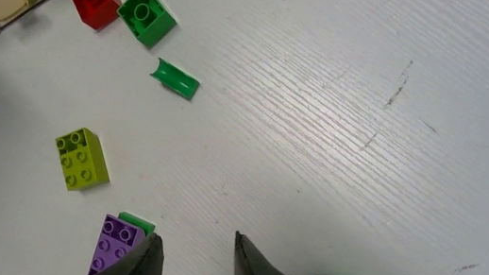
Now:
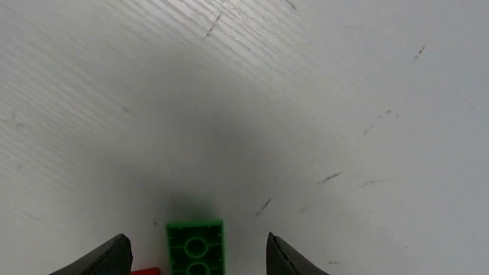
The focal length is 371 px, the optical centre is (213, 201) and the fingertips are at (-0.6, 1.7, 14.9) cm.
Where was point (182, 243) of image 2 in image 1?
out of view
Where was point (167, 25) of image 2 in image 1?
[337, 138]
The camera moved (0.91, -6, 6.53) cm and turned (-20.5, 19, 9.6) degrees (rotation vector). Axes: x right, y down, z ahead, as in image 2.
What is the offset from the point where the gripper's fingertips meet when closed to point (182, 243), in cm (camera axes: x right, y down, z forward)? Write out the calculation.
Same point in image 1: out of view, so can't triangulate
Estimated depth ≈ 20.8 cm
Right of the camera = (x - centre x) * depth / focal length = (182 - 213) * 20.8 / 371 = -1.7 cm
Down from the camera = (y - centre y) * depth / focal length = (243 - 201) * 20.8 / 371 = 2.4 cm
From the fingertips = (right, down, depth) - fingertips = (-1.7, 2.4, 20.8) - (-0.6, 1.7, 14.9) = (-1.1, 0.7, 5.9) cm
Would the fingertips close on that exact spot? no
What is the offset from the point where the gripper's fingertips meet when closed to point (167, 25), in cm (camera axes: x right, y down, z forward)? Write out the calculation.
Same point in image 1: (337, 138)
Lens distortion: small
With the camera's turn undone = (337, 138) rotated by (20.5, -19, -9.6) degrees = (192, -19)
Shift in y = -19 - 25 = -44 px
Pixels from centre = -19 - 201 = -220 px
Depth = (focal length * move down - pixels from centre * move ahead) / shift = (371 * (-6) - (-220) * 6.53) / (-44) = (-2226 - (-1436.6)) / (-44) = -789.4 / (-44) = 17.9 cm
Right of the camera = (x - centre x) * depth / focal length = (167 - 213) * 17.9 / 371 = -2.2 cm
Down from the camera = (y - centre y) * depth / focal length = (25 - 201) * 17.9 / 371 = -8.5 cm
From the fingertips = (right, down, depth) - fingertips = (-2.2, -8.5, 17.9) - (-0.6, 1.7, 14.9) = (-1.6, -10.2, 3.0) cm
Would the fingertips close on that exact spot? no
